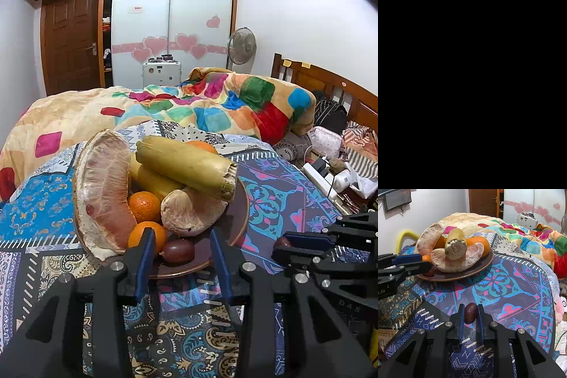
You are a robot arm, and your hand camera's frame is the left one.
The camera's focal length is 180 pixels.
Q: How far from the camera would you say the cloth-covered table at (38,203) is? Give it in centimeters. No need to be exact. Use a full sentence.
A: Looking through the camera, the cloth-covered table at (38,203) is about 19cm away.
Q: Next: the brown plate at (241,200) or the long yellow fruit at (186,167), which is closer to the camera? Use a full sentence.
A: Depth-wise, of the brown plate at (241,200) and the long yellow fruit at (186,167), the nearer is the long yellow fruit.
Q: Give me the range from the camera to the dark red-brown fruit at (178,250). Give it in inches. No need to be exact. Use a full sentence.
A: The dark red-brown fruit at (178,250) has a depth from the camera of 5in.
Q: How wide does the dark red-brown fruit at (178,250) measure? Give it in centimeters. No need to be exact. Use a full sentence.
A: Side to side, the width of the dark red-brown fruit at (178,250) is about 3cm.
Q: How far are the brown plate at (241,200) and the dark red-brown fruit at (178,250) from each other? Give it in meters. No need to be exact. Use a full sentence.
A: From the brown plate at (241,200) to the dark red-brown fruit at (178,250) it is 0.09m.
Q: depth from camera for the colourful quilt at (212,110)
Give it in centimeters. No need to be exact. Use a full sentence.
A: The estimated depth of the colourful quilt at (212,110) from the camera is 57cm.
